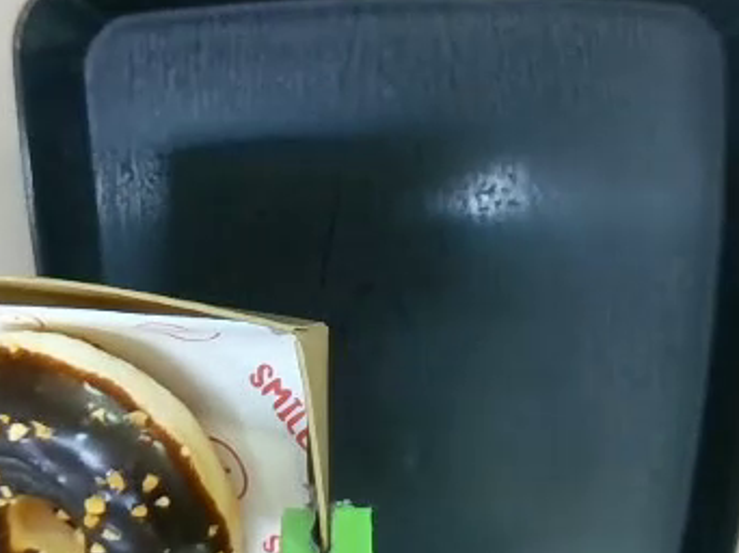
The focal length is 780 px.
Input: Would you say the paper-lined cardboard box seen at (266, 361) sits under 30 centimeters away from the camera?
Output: Yes
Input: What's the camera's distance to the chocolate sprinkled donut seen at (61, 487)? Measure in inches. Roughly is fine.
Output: 5
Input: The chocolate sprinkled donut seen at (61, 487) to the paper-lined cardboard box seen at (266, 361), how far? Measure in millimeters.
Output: 44
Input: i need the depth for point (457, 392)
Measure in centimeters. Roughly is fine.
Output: 31
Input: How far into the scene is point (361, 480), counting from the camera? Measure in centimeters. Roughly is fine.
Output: 32
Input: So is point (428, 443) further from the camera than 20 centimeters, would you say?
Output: Yes
